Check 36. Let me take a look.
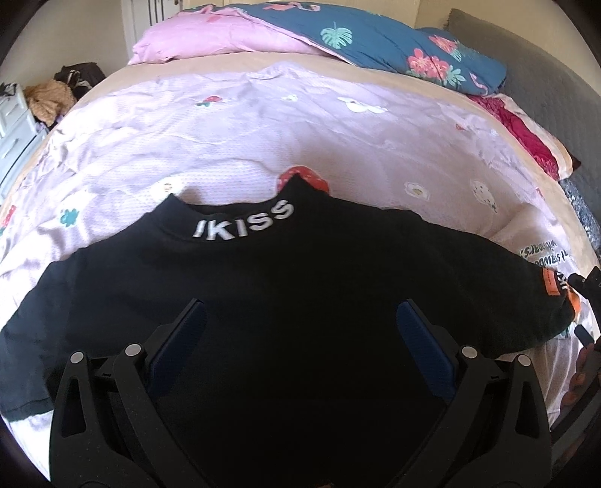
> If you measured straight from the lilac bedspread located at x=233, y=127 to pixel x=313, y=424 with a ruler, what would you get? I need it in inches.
It's about 13.8 in.
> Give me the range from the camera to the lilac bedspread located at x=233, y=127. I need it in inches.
Around 11.6 in.
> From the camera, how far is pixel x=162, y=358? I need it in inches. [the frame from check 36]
Its depth is about 2.6 in.
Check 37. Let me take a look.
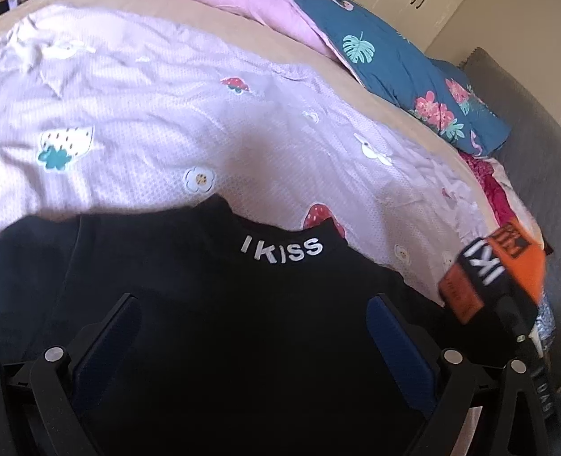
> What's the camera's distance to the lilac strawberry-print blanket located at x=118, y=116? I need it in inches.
Somewhere near 10.1 in.
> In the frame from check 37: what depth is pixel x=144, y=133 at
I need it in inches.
Somewhere near 10.4 in.
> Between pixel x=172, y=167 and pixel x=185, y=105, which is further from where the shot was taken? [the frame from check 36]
Pixel x=185, y=105, by depth.
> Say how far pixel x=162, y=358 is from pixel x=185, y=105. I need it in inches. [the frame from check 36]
Estimated: 16.2 in.
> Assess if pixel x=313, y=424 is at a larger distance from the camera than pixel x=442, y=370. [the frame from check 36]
Yes.
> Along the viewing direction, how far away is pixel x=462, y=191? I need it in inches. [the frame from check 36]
10.8 in or so.
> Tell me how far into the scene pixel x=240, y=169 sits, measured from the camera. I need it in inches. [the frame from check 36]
9.8 in or so.
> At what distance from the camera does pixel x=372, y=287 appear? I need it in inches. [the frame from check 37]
It's roughly 11.7 in from the lens.
